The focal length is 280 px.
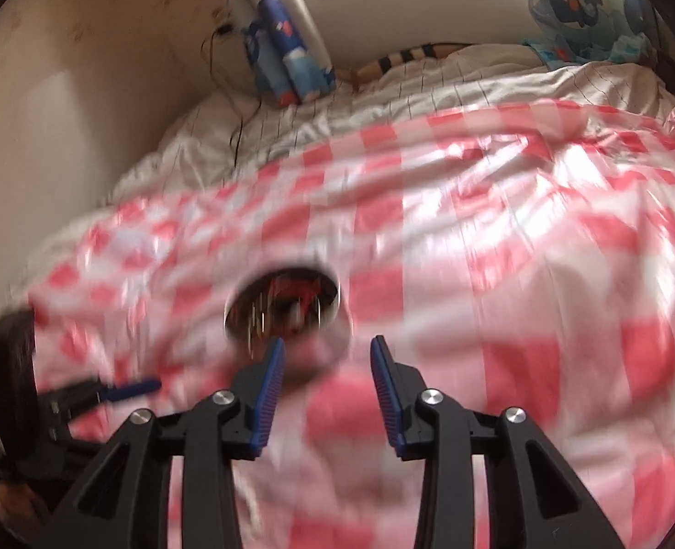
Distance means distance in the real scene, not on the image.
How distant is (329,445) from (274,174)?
46.8 cm

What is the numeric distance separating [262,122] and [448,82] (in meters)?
0.505

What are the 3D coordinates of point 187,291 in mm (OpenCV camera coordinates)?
(-187, 22, 317)

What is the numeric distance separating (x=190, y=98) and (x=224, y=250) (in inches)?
39.55

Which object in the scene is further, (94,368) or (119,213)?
(119,213)

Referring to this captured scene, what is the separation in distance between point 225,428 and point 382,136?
1.467ft

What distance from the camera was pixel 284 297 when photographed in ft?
0.757

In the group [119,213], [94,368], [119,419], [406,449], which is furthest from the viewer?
[119,213]

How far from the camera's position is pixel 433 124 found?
369 mm

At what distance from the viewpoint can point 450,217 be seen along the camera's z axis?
0.877 ft

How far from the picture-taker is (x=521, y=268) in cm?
17.2

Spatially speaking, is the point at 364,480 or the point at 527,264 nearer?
the point at 364,480

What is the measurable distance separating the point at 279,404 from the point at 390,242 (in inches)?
7.08

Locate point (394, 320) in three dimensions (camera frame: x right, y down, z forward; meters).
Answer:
(0.044, 0.036, 0.214)

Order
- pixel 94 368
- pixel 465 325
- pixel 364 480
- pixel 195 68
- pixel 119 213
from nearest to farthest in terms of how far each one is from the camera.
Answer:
pixel 364 480 → pixel 465 325 → pixel 94 368 → pixel 119 213 → pixel 195 68

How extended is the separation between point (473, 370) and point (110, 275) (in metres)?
0.523

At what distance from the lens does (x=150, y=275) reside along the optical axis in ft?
1.297

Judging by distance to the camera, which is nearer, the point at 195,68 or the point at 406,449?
the point at 406,449

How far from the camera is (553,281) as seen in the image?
14.7cm

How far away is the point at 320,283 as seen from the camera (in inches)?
9.14

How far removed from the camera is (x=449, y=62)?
1.826ft

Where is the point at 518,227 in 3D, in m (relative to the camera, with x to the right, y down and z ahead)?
(0.170, -0.044, 0.222)

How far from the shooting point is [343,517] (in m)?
0.119
